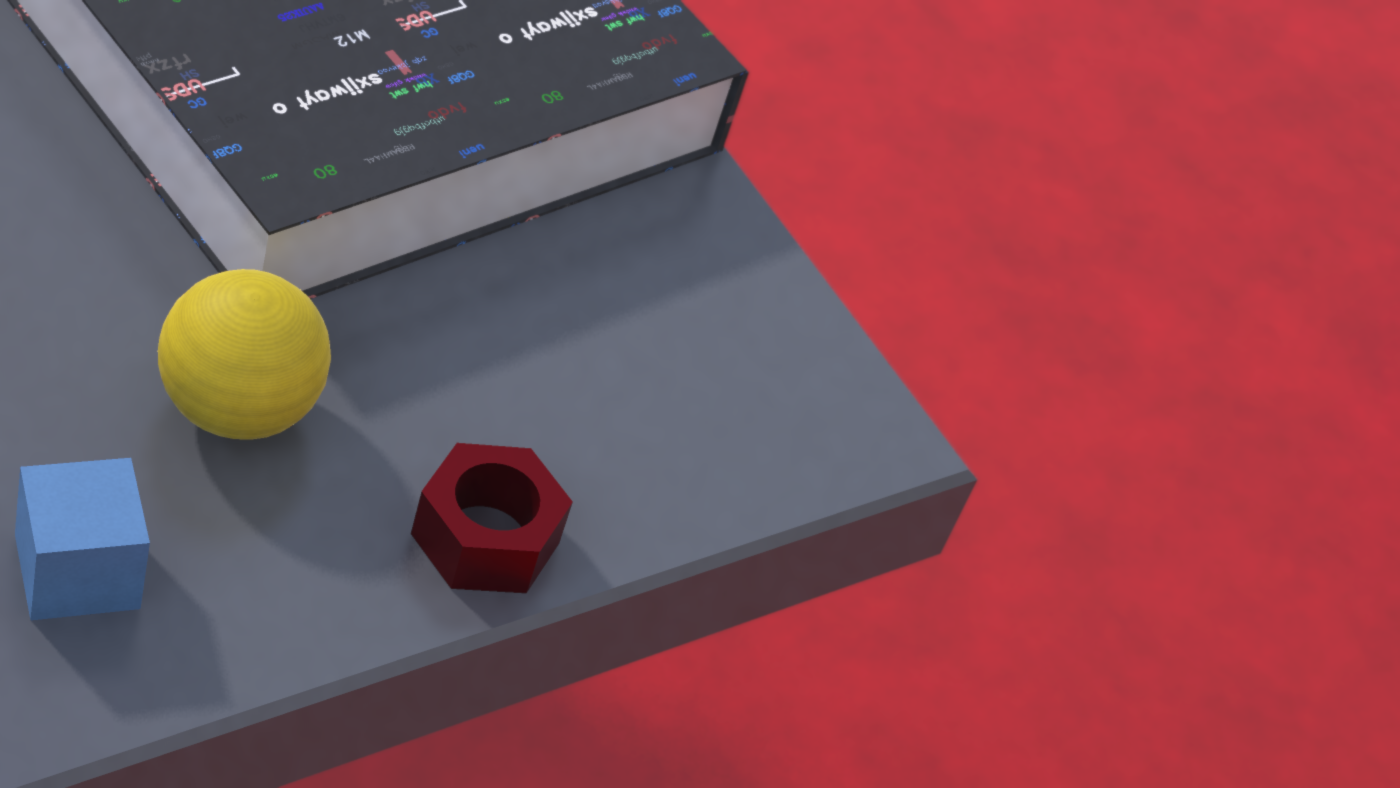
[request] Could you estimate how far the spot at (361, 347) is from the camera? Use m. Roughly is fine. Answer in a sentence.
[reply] It's about 0.54 meters away.
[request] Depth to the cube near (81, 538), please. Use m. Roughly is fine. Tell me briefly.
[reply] Approximately 0.46 meters.
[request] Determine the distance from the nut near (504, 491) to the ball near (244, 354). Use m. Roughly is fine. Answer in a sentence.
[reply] It's about 0.06 meters.
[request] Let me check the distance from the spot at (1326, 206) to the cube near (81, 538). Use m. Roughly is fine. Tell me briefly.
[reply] approx 1.38 meters
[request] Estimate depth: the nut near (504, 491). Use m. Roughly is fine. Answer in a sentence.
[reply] I'd estimate 0.51 meters.
